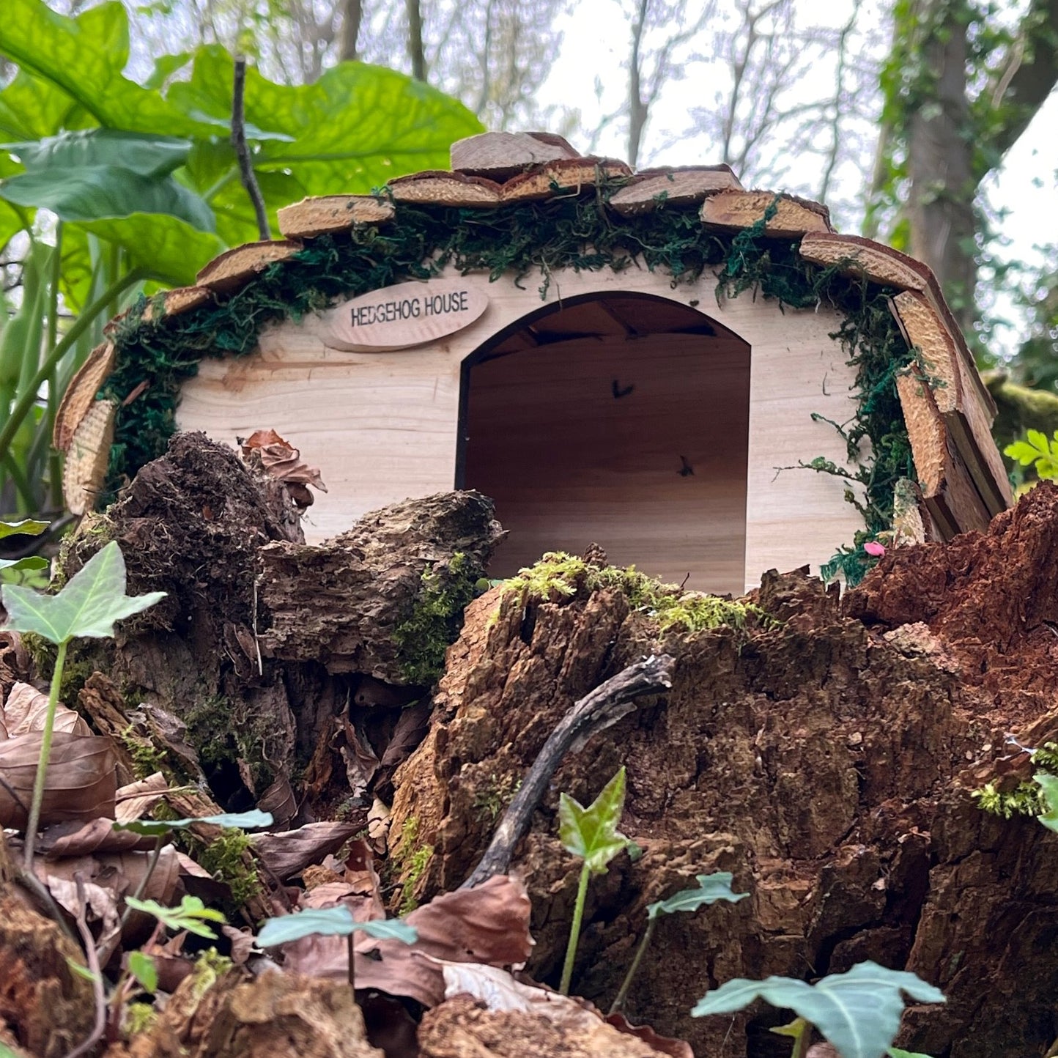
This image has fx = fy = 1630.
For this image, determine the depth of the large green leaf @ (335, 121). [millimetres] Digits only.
1006
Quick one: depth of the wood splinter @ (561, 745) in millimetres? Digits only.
524
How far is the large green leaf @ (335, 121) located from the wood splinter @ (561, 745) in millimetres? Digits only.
594
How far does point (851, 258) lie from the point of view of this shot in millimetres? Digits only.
737
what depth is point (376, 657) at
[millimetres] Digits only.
595
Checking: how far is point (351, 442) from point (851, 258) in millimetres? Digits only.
263
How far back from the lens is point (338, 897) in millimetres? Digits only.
517
